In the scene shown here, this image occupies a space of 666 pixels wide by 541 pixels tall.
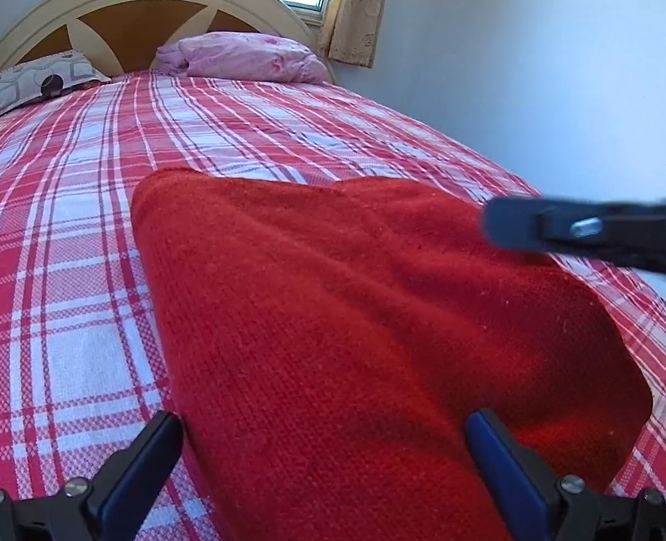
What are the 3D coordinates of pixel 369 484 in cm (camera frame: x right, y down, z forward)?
(0.9, 5.1, 7.0)

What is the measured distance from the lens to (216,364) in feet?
0.32

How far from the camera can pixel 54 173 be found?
0.873 ft

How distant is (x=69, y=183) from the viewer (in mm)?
252

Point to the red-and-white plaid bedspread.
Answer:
(26,272)

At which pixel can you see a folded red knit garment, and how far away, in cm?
[359, 327], 11.2 cm

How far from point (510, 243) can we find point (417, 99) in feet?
6.95

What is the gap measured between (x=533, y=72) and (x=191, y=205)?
175.1 cm

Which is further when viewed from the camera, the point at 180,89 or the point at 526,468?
the point at 180,89

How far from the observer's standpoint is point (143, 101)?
1.943ft

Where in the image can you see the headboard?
(149, 5)

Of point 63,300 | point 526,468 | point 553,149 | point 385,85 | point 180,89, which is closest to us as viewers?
point 526,468

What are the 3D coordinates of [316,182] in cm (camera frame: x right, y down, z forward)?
(-1.6, -8.6, 32.4)

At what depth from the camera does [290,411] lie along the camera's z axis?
0.08 metres

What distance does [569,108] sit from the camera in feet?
3.64

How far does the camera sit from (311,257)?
0.14 meters

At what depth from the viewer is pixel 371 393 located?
0.09 m

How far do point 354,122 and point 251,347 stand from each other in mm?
635

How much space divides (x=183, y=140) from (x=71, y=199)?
0.635 ft

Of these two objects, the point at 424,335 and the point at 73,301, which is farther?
the point at 73,301
